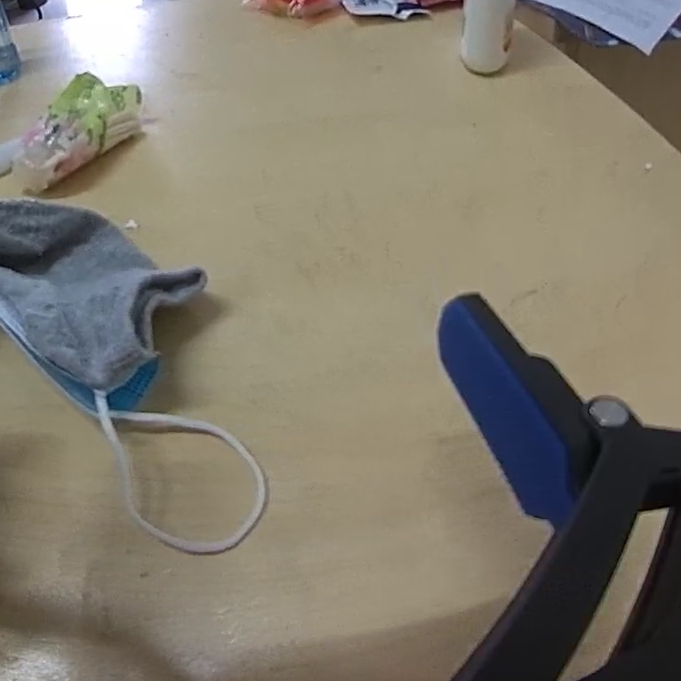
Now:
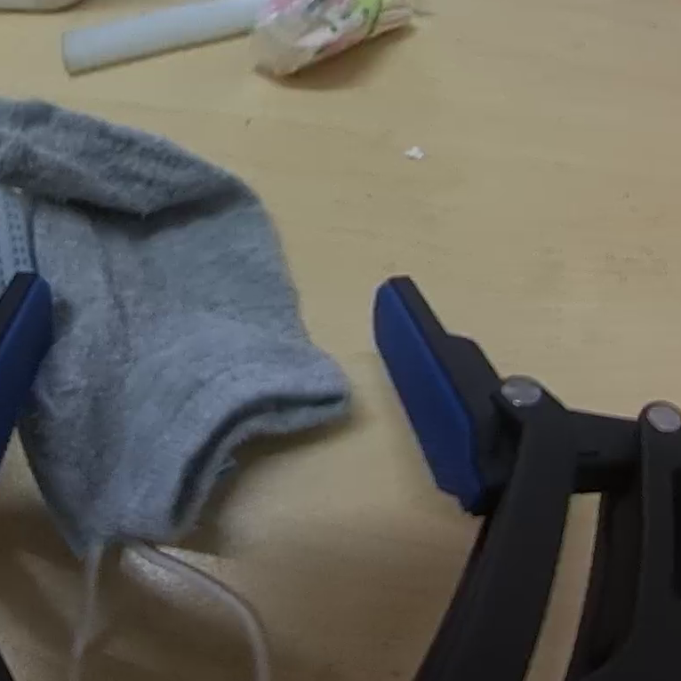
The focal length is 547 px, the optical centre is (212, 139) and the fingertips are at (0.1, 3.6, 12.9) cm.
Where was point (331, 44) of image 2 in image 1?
[64, 161]
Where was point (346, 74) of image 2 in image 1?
[89, 180]
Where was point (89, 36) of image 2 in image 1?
out of view
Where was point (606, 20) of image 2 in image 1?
[329, 78]
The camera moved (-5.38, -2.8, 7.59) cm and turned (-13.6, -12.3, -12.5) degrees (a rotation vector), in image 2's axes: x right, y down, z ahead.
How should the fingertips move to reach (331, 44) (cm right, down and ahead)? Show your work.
Match in image 1: (64, 161)
Lens distortion: small
Without the rotation = (64, 161) rotated by (13.6, 12.3, 12.5) degrees = (195, 12)
Disparity in x = 195 − 331 = -136 px
Pixels from centre = 195 − 212 = -17 px
Depth = (focal length × move right − pixels from centre × move ahead) / disparity = (547 × (-5.38) − (-17) × 7.59) / (-136) = (-2942.86 − (-129.03)) / (-136) = -2813.83 / (-136) = 20.7 cm
Right of the camera = (x − centre x) × depth / focal length = (331 − 212) × 20.7 / 547 = 4.5 cm
Down from the camera = (y − centre y) × depth / focal length = (44 − 139) × 20.7 / 547 = -3.6 cm
Offset = (right, down, depth) − fingertips = (4.5, -3.6, 20.7) − (0.1, 3.6, 12.9) = (4.4, -7.2, 7.8) cm
Between the fingers? no
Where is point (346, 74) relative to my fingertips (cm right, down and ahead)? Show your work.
Match in image 1: (89, 180)
Lens distortion: small
Without the rotation = (89, 180) rotated by (13.6, 12.3, 12.5) degrees = (215, 36)
Disparity in x = 215 − 346 = -131 px
Pixels from centre = 215 − 212 = 3 px
Depth = (focal length × move right − pixels from centre × move ahead) / disparity = (547 × (-5.38) − 3 × 7.59) / (-131) = (-2942.86 − 22.77) / (-131) = -2965.63 / (-131) = 22.6 cm
Right of the camera ≈ 5.7 cm
Down from the camera ≈ -2.8 cm
Offset = (right, down, depth) − fingertips = (5.7, -2.8, 22.6) − (0.1, 3.6, 12.9) = (5.6, -6.4, 9.7) cm
Between the fingers? no
